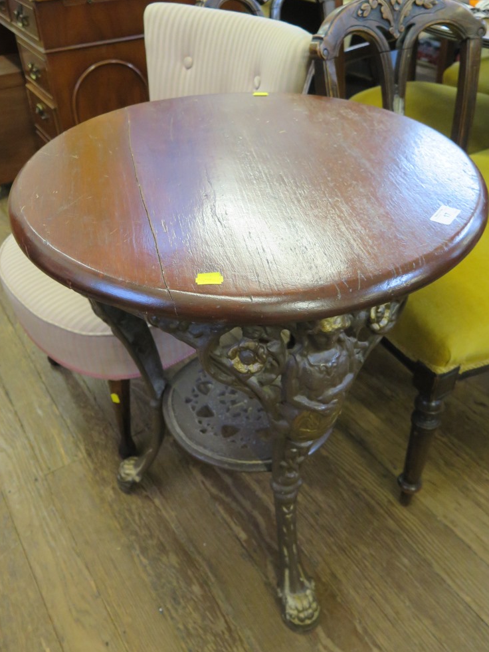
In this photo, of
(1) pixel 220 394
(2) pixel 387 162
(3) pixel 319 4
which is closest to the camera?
(2) pixel 387 162

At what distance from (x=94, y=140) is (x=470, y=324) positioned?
688mm

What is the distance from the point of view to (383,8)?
1.15m

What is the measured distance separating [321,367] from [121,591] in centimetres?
65

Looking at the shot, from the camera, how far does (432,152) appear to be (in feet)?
2.67

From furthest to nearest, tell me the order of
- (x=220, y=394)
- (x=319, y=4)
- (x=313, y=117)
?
1. (x=319, y=4)
2. (x=220, y=394)
3. (x=313, y=117)

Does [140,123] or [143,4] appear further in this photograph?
[143,4]

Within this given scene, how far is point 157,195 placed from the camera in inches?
28.6

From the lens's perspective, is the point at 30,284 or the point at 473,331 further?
the point at 30,284

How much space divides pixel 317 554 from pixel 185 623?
276 millimetres

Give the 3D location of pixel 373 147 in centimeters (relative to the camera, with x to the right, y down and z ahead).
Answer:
(20, -27, 83)

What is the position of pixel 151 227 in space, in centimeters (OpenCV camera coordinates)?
(-11, -12, 66)

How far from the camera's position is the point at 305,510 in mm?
1118

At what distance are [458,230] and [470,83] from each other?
80cm

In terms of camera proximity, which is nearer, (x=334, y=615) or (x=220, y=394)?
(x=334, y=615)

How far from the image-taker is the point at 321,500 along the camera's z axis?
114 cm

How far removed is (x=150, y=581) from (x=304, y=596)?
29cm

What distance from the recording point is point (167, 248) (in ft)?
2.03

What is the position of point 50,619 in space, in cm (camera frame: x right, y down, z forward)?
(-35, 53, 97)

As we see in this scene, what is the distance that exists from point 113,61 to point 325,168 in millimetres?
1261

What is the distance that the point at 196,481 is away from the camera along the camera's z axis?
46.6 inches

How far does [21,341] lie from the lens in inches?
62.7

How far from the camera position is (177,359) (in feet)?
3.67
